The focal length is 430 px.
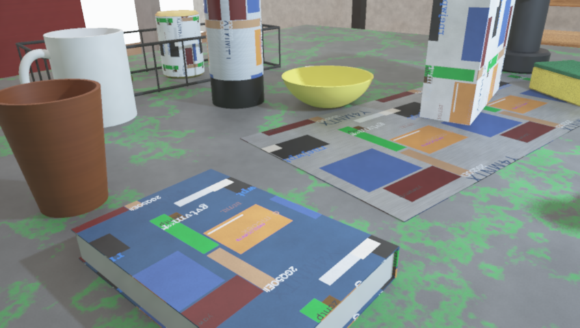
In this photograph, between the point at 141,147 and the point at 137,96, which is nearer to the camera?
the point at 141,147

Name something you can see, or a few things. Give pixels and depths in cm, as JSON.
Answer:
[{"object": "cup", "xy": [58, 143], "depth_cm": 31.5}, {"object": "can", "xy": [173, 52], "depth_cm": 74.4}, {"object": "mug", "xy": [91, 65], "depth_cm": 50.8}, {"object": "book", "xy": [236, 258], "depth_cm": 25.5}]

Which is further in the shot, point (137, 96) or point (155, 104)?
point (137, 96)

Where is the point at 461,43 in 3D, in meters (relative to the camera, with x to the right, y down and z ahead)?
(0.196, -0.138, 0.496)

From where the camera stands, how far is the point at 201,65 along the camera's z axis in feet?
2.555

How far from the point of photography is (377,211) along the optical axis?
0.348m

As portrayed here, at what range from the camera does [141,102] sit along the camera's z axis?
639mm

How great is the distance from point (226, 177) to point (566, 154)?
13.75 inches

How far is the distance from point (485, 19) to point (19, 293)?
493mm

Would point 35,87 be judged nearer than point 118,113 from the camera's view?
Yes

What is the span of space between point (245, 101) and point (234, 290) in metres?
0.403

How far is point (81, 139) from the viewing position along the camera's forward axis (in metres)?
0.325

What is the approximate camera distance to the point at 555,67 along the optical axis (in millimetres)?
625

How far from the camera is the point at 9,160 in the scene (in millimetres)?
452

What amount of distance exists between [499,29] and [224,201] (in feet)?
1.452

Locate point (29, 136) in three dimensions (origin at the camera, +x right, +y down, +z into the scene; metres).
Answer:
(-0.185, -0.020, 0.308)

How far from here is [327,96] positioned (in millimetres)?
561

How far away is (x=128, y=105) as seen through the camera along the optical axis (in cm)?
55.7
